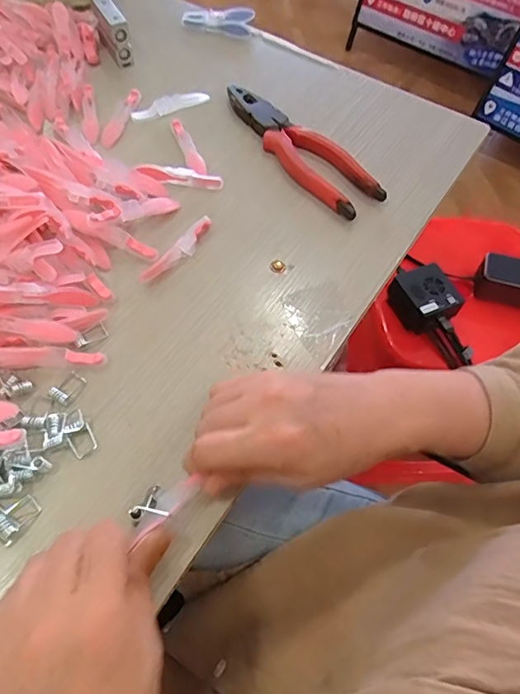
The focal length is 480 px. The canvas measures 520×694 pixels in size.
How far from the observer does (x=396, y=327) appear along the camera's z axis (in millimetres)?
678

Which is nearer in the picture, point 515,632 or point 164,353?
point 515,632

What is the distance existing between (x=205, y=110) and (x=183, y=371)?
289mm

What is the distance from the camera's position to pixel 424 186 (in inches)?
16.10

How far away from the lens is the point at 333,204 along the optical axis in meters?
0.397

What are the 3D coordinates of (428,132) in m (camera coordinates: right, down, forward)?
(0.158, -0.200, 0.451)

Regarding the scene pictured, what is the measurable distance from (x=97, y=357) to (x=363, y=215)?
0.786ft

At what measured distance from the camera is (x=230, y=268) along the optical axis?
0.373 metres

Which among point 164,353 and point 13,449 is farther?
point 164,353

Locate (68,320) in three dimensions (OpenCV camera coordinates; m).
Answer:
(-0.130, -0.018, 0.328)

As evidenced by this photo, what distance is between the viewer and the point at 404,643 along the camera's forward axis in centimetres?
22.2

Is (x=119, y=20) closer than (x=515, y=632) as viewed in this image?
No

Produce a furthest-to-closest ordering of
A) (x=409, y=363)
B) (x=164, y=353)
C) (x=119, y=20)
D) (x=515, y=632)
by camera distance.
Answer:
(x=409, y=363) → (x=119, y=20) → (x=164, y=353) → (x=515, y=632)

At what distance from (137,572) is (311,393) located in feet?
0.410

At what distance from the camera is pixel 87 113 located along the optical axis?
0.452m

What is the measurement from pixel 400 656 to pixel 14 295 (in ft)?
0.994

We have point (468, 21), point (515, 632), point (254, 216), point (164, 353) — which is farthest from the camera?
point (468, 21)

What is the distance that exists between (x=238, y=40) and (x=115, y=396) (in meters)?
0.430

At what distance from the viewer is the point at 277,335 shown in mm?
341

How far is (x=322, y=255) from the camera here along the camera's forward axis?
0.380 metres

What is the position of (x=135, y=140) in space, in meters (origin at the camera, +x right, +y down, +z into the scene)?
(-0.115, -0.190, 0.447)

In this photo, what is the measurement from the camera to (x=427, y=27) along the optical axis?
5.494 ft
